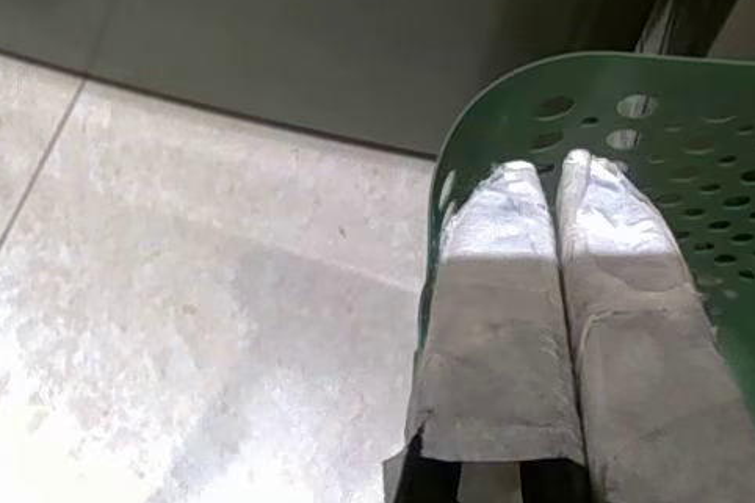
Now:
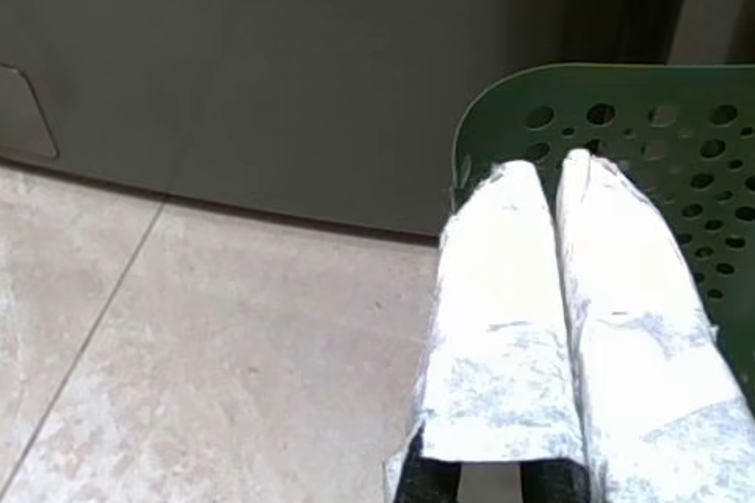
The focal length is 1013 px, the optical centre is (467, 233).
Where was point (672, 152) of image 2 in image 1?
[724, 147]
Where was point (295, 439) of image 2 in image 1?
[236, 399]
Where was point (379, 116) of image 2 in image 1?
[347, 28]
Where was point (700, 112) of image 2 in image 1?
out of view
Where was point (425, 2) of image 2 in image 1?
out of view
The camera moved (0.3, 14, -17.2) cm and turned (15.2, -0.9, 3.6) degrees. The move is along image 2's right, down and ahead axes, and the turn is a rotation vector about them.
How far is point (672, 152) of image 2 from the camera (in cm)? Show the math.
In image 1: (724, 147)
Lens distortion: small
Without the rotation = (724, 147) rotated by (-15.2, 0.9, -3.6) degrees = (747, 401)
Shift in y = 401 − 152 = 249 px
Pixels from centre = 401 − 233 = 168 px
Depth = (focal length × move down − pixels from centre × move ahead) ÷ shift = (1013 × 14 − 168 × (-17.2)) ÷ 249 = (14182 − (-2889.6)) ÷ 249 = 17071.6 ÷ 249 = 68.6 cm
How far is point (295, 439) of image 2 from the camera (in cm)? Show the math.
In image 1: (236, 399)
Lens distortion: small
Without the rotation = (236, 399) rotated by (-15.2, 0.9, -3.6) degrees = (254, 709)
Shift in y = 709 − 439 = 270 px
Pixels from centre = 709 − 233 = 476 px
Depth = (focal length × move down − pixels from centre × move ahead) ÷ shift = (1013 × 14 − 476 × (-17.2)) ÷ 270 = (14182 − (-8187.2)) ÷ 270 = 22369.2 ÷ 270 = 82.8 cm
